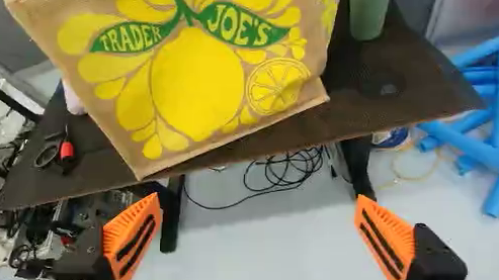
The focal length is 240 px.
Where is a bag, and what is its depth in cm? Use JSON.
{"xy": [189, 48], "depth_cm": 40.4}
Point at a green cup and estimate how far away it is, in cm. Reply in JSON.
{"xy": [371, 10], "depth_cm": 52.6}
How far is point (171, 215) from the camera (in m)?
1.142
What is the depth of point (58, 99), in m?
0.743
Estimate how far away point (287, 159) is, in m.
1.182
